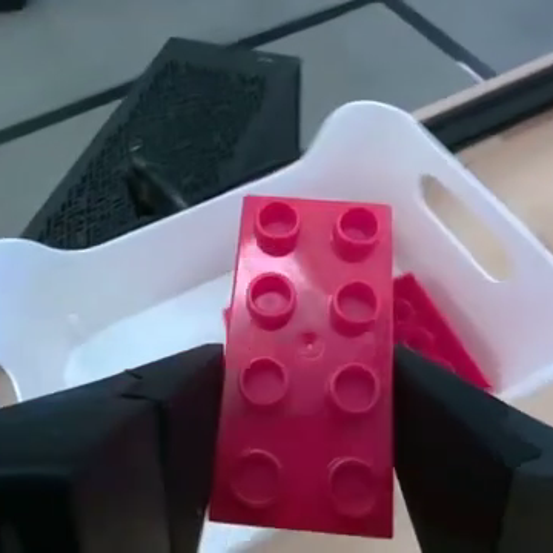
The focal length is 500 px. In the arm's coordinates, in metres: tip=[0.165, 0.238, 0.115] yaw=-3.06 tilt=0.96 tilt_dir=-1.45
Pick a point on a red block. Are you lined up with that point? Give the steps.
Red block: at (309, 369)
Going straight down, the gripper lands at: (301, 368)
Error right in the image ≈ 0.000 m
Error up in the image ≈ -0.007 m
Image right, in the arm's axes = (cos(yaw), sin(yaw)) = (cos(-3.06), sin(-3.06)) = (-0.997, -0.082)
Image up, in the arm's axes = (-sin(yaw), cos(yaw)) = (0.082, -0.997)
Move = error right · image right + error up · image up = 0.000 · (-0.997, -0.082) + (-0.007) · (0.082, -0.997) = (-0.001, 0.007) m
Goal = tip + move = (0.165, 0.238) + (-0.001, 0.007) = (0.164, 0.245) m
Distance to move = √((-0.001)² + 0.007²) = 0.007 m
Lined up (within 0.02 m)? 0.007 < 0.02, so yes
